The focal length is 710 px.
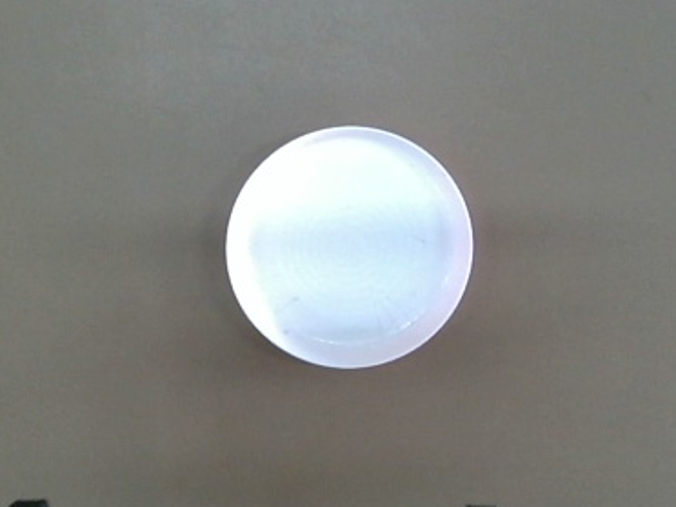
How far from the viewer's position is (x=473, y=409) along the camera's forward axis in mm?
579

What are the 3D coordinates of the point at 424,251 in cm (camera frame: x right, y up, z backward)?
(6.6, 0.1, -54.5)

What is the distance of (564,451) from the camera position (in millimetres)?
588

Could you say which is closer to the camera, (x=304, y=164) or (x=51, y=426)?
(x=304, y=164)

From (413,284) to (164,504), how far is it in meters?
0.282

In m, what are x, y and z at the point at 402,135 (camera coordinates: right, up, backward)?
(0.048, 0.089, -0.533)

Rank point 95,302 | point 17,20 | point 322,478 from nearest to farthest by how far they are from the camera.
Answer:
1. point 17,20
2. point 95,302
3. point 322,478

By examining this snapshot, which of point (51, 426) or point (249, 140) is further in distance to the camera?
point (51, 426)

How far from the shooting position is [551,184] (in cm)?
54.4

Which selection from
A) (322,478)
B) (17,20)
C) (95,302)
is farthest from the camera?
(322,478)

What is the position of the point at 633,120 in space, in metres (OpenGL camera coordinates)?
(0.221, 0.099, -0.536)

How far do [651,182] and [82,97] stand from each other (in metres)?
0.435

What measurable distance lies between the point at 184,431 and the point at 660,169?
429 mm

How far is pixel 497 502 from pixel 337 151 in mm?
325

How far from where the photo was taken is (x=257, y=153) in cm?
53.2

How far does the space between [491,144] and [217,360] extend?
0.273m

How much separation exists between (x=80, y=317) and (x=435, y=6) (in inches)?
14.20

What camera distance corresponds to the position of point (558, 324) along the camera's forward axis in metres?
0.566

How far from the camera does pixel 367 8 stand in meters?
0.513

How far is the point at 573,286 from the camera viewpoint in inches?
22.07

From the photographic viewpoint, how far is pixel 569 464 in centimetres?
59.1

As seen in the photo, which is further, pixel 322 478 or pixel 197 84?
pixel 322 478

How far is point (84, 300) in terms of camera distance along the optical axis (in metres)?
0.550
